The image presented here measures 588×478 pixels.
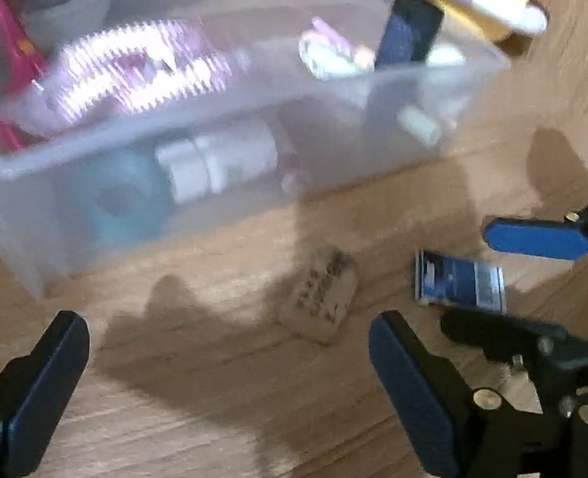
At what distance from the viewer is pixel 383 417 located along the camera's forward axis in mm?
147

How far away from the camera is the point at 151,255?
0.549ft

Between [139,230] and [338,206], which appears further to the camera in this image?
[338,206]

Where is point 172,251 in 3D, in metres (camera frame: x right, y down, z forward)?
(-0.053, 0.006, 0.170)

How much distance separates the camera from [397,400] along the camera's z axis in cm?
9.5

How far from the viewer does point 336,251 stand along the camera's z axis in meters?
0.173

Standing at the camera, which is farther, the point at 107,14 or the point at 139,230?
the point at 107,14

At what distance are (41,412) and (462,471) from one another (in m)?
0.086

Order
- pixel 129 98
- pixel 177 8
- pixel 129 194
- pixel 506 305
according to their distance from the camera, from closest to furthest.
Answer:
pixel 129 98 → pixel 129 194 → pixel 506 305 → pixel 177 8

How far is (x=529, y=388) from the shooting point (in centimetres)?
16.3

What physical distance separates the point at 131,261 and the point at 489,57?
217mm

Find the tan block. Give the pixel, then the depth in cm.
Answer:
[322, 297], 16.0 cm

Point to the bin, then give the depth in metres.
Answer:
(20, 218), 0.106 metres

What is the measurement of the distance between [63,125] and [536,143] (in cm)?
32.4

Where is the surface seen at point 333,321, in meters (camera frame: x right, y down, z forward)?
(0.016, 0.032, 0.155)

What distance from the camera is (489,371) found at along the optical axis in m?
0.165

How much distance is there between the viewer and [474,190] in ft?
0.755

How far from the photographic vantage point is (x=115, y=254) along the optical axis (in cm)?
15.7

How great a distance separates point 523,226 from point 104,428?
20.5 centimetres
